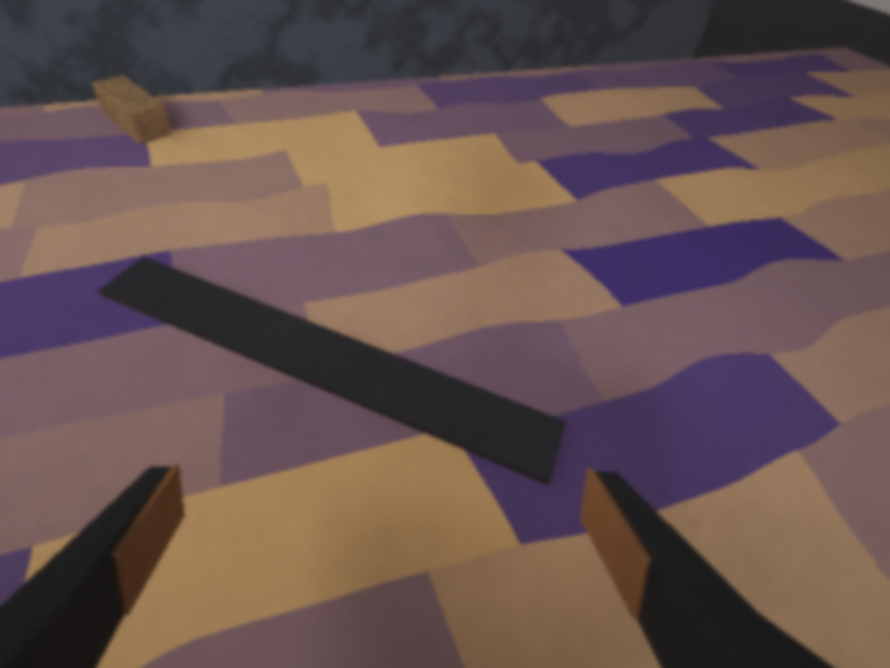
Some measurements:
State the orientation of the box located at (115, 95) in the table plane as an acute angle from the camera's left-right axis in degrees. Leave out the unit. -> 43
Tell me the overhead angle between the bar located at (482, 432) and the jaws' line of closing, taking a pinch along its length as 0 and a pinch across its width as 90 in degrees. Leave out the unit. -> 25
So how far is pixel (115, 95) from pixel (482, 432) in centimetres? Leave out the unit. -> 33.6
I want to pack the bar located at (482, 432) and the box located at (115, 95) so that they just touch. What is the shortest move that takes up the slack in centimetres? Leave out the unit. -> 12.8
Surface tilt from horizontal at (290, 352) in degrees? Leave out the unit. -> 0
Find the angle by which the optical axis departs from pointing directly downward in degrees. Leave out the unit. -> 44
